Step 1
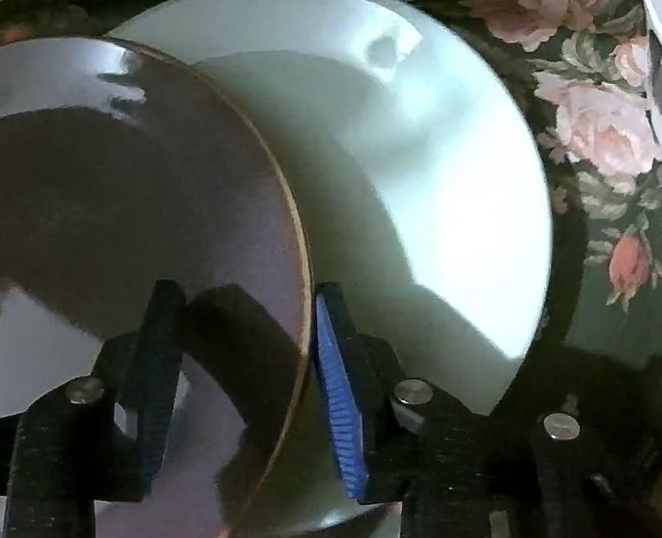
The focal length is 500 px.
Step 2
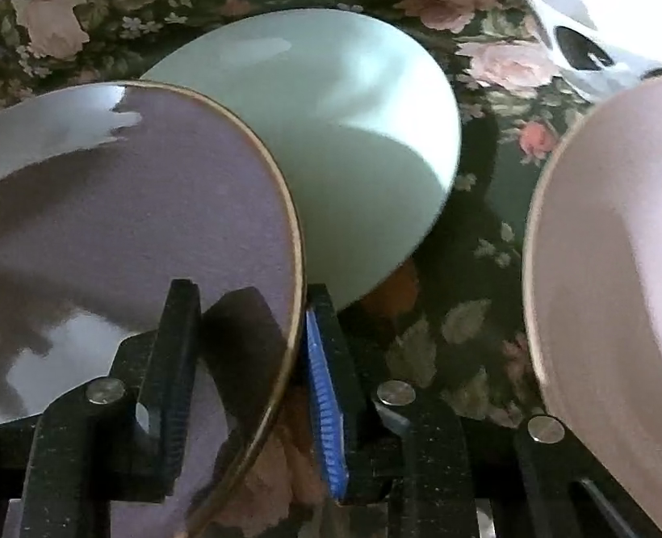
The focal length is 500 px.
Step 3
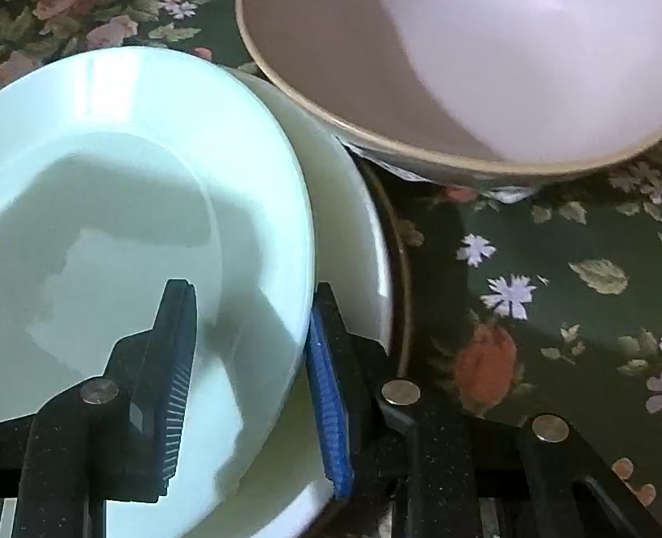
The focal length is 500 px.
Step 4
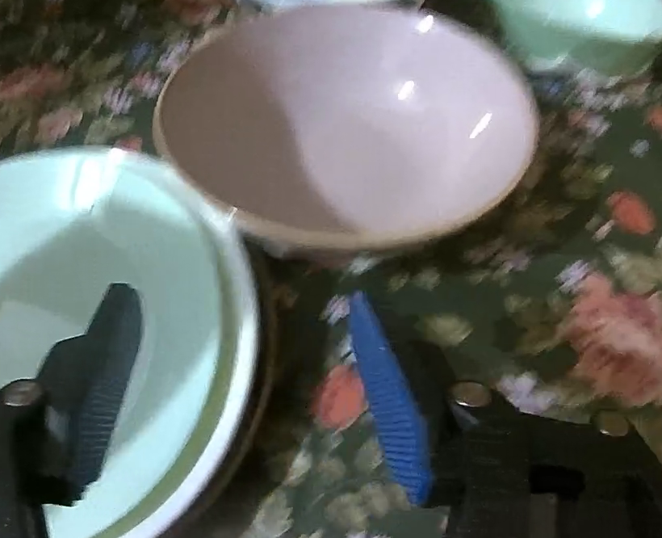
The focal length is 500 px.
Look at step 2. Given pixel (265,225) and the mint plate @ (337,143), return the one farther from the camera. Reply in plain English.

The mint plate @ (337,143) is the more distant one.

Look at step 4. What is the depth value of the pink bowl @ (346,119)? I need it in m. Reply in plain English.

About 0.248 metres from the camera.

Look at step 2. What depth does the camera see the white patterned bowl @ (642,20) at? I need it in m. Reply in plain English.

I'd estimate 0.212 metres.

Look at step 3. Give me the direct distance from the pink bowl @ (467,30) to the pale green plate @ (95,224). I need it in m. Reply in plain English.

Around 0.164 metres.

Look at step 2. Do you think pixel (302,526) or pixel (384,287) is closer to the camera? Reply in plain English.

Looks like pixel (302,526).

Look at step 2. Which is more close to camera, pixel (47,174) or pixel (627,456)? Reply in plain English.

Pixel (627,456), by the look of it.

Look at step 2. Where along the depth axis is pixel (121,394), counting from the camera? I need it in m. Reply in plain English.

The camera is 0.076 metres from pixel (121,394).

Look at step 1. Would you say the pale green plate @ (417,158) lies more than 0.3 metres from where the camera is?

no

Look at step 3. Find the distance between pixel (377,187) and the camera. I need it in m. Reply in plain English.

About 0.153 metres.

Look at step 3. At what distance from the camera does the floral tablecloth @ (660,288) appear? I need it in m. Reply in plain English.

I'd say 0.135 metres.

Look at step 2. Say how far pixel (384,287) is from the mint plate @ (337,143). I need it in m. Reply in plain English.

0.074 metres

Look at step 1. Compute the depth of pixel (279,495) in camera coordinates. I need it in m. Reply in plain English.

Around 0.115 metres.

